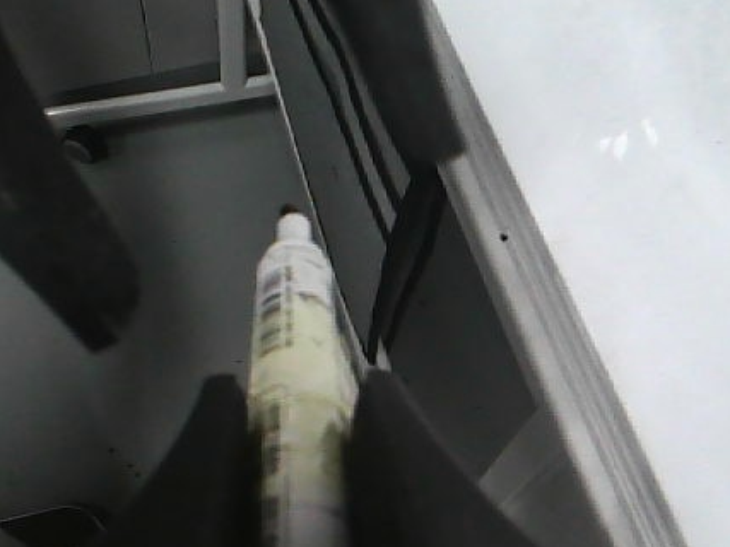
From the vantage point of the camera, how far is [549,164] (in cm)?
28.1

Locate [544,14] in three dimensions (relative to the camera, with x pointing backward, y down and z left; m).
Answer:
(-0.295, -0.091, -0.063)

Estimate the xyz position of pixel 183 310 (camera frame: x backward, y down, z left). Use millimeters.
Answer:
(-1257, 56, 274)

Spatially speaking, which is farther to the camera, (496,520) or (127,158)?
(127,158)

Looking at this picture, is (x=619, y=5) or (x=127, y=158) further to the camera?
(x=127, y=158)

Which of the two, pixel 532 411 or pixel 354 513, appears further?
pixel 532 411

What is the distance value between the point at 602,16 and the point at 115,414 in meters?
1.022

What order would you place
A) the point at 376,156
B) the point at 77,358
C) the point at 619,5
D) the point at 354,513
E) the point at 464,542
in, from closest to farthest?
the point at 464,542
the point at 354,513
the point at 619,5
the point at 376,156
the point at 77,358

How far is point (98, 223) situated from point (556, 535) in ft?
0.653

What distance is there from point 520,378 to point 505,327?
0.017 m

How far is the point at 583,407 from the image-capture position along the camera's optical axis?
252 millimetres

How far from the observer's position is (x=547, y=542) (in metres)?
0.280

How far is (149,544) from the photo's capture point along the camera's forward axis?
0.246ft

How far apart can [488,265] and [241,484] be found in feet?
0.645

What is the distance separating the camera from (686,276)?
248 mm

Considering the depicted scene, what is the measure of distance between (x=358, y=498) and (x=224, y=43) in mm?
1319

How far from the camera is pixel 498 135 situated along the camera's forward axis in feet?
0.964

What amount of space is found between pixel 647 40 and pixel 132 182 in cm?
119.3

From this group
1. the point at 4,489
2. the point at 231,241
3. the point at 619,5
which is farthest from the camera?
the point at 231,241

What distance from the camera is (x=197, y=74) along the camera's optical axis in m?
1.406

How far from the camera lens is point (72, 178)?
0.115m

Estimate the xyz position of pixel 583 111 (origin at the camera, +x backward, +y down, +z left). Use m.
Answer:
(-0.278, -0.053, -0.072)

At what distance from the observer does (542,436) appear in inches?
10.45
